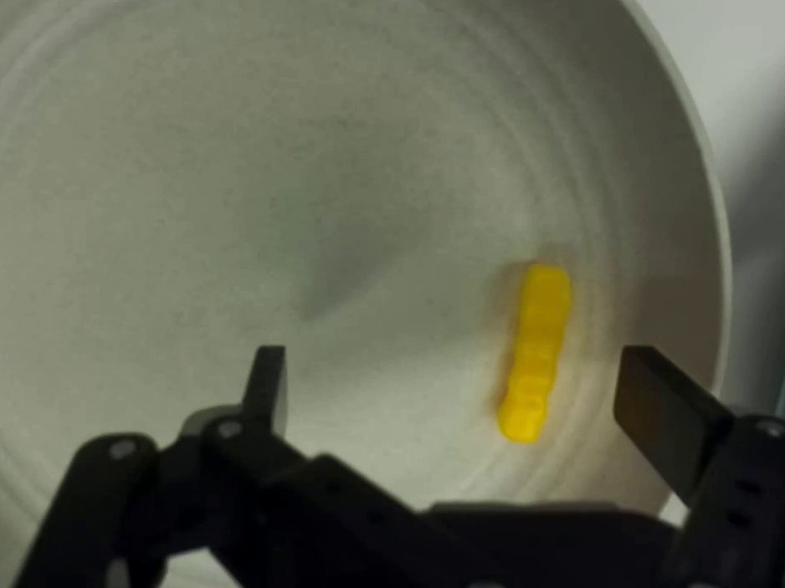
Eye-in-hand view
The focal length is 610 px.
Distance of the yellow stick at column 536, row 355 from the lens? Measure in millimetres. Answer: It's roughly 178 millimetres from the lens.
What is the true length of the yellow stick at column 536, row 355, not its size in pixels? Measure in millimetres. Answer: About 53 millimetres, I think.
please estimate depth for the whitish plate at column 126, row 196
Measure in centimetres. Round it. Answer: That's 19 centimetres.
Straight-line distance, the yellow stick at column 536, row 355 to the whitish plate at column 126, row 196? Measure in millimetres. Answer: The distance is about 132 millimetres.
